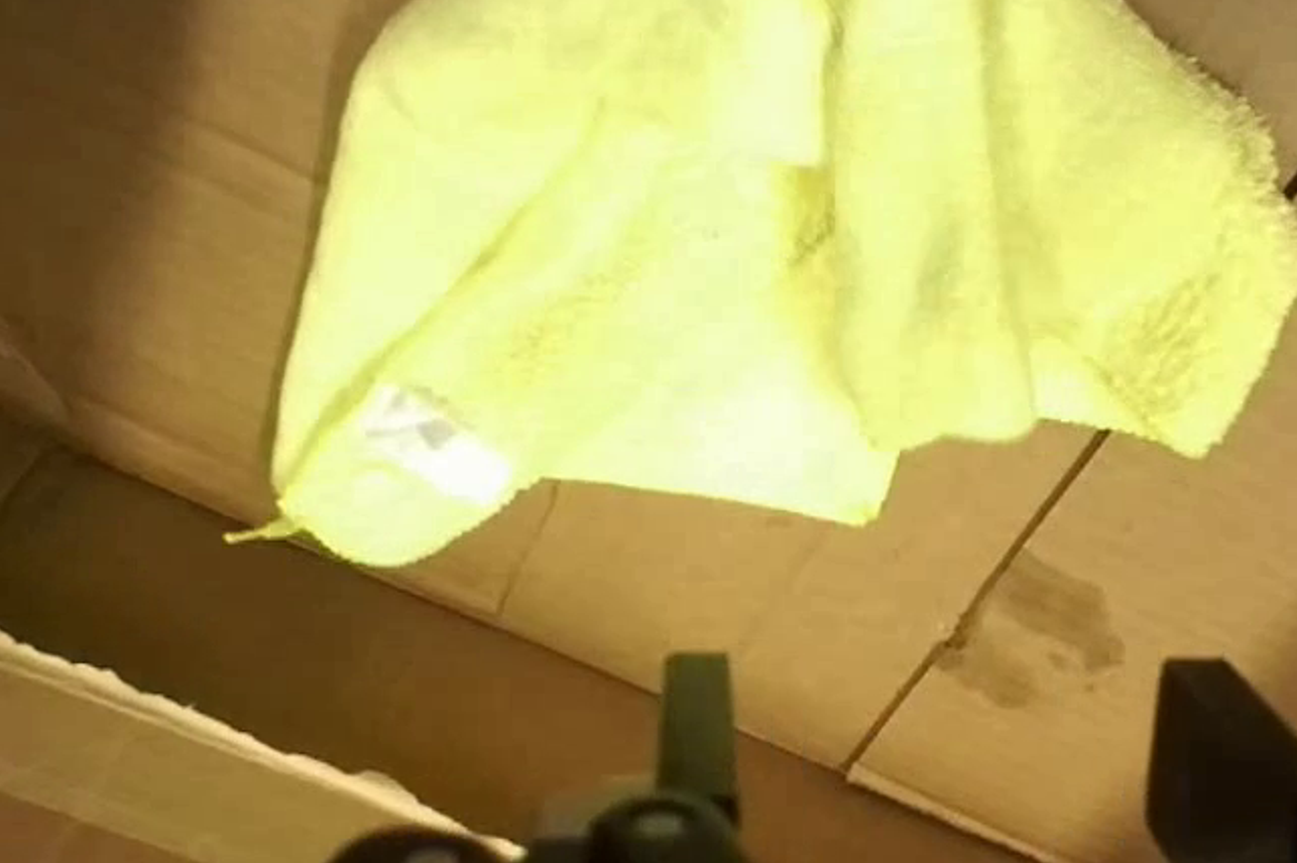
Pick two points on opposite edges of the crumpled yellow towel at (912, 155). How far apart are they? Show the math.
Real size ≈ 20.6 cm
Edges: (323, 210), (1261, 124)
Size in the image = sqrt((1261 - 323)^2 + (210 - 124)^2) = 942 px
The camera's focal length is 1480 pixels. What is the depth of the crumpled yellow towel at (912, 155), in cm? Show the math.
Depth = focal length * real size / size in the image = 1480 * 20.6 / 942 = 32.4 cm
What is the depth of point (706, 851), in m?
0.12
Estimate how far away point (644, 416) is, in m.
0.36
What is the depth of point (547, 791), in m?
0.40
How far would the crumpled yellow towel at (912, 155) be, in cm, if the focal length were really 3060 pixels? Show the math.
Depth = focal length * real size / size in the image = 3060 * 20.6 / 942 = 66.9 cm
